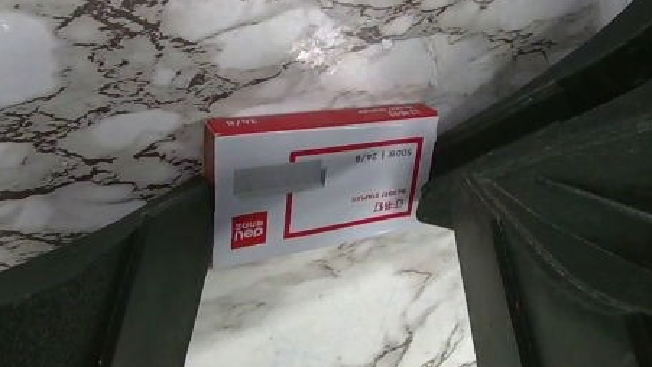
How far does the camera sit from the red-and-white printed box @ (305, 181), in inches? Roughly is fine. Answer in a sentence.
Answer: The red-and-white printed box sits about 6 inches away.
